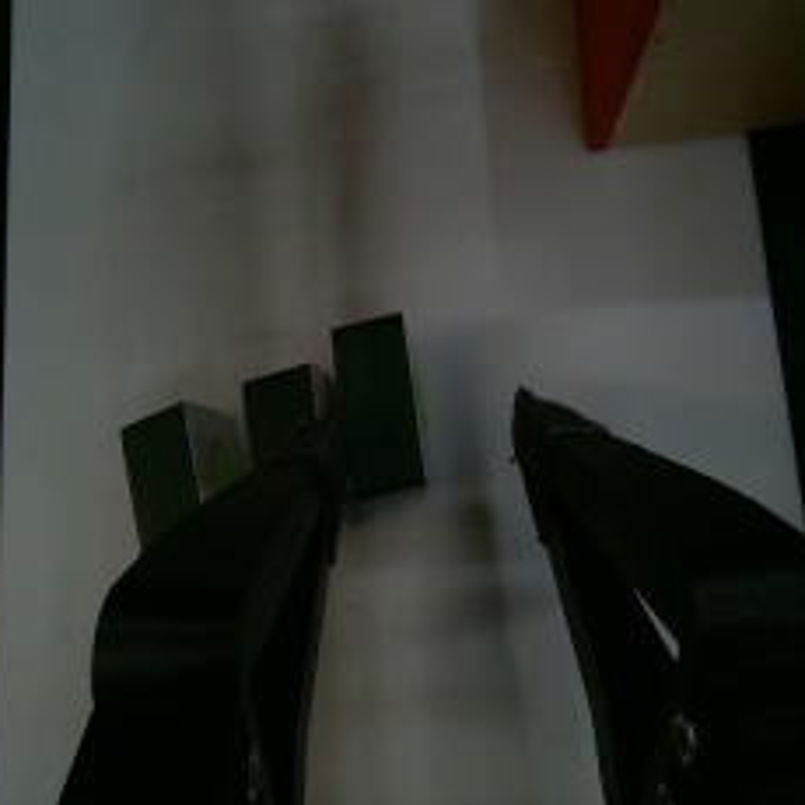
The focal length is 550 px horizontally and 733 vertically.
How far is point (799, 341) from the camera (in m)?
0.18
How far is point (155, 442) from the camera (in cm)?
15.6
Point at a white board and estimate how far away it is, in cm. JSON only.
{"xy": [376, 232], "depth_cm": 19.5}
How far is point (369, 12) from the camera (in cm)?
20.5
